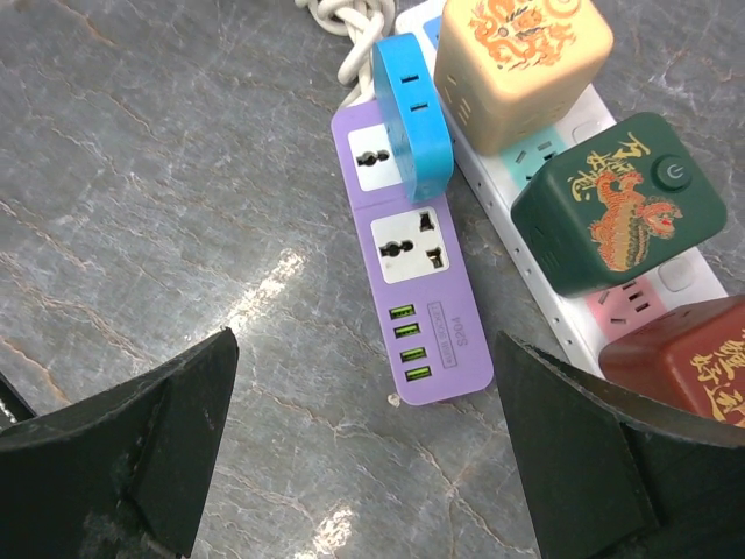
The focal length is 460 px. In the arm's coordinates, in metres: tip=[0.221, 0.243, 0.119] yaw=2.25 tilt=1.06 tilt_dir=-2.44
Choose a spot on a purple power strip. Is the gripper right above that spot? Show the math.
Purple power strip: at (438, 320)
Spot straight below the gripper: (374, 354)
Gap right in the image ≈ 0.033 m
Gap up in the image ≈ 0.015 m
Image right, in the arm's axes = (cos(yaw), sin(yaw)) = (cos(2.25), sin(2.25)) = (-0.628, 0.778)
Image up, in the arm's axes = (-sin(yaw), cos(yaw)) = (-0.778, -0.628)
Move = gap right · image right + gap up · image up = 0.033 · (-0.628, 0.778) + 0.015 · (-0.778, -0.628) = (-0.032, 0.016) m
New position = tip + move = (0.221, 0.243) + (-0.032, 0.016) = (0.189, 0.259) m
Distance to move = √((-0.032)² + 0.016²) = 0.036 m
Lined up (within 0.02 m)? 0.036 ≥ 0.02, so no
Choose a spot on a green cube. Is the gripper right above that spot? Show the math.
Green cube: at (622, 203)
Spot straight below the gripper: (374, 354)
Gap right in the image ≈ 0.098 m
Gap up in the image ≈ 0.052 m
Image right, in the arm's axes = (cos(yaw), sin(yaw)) = (cos(2.25), sin(2.25)) = (-0.628, 0.778)
Image up, in the arm's axes = (-sin(yaw), cos(yaw)) = (-0.778, -0.628)
Move = gap right · image right + gap up · image up = 0.098 · (-0.628, 0.778) + 0.052 · (-0.778, -0.628) = (-0.102, 0.044) m
New position = tip + move = (0.221, 0.243) + (-0.102, 0.044) = (0.119, 0.287) m
Distance to move = √((-0.102)² + 0.044²) = 0.111 m
Lined up (within 0.02 m)? 0.111 ≥ 0.02, so no
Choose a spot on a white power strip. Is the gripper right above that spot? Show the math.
White power strip: at (683, 280)
Spot straight below the gripper: (374, 354)
Gap right in the image ≈ 0.155 m
Gap up in the image ≈ 0.033 m
Image right, in the arm's axes = (cos(yaw), sin(yaw)) = (cos(2.25), sin(2.25)) = (-0.628, 0.778)
Image up, in the arm's axes = (-sin(yaw), cos(yaw)) = (-0.778, -0.628)
Move = gap right · image right + gap up · image up = 0.155 · (-0.628, 0.778) + 0.033 · (-0.778, -0.628) = (-0.123, 0.100) m
New position = tip + move = (0.221, 0.243) + (-0.123, 0.100) = (0.098, 0.343) m
Distance to move = √((-0.123)² + 0.100²) = 0.159 m
Lined up (within 0.02 m)? 0.159 ≥ 0.02, so no
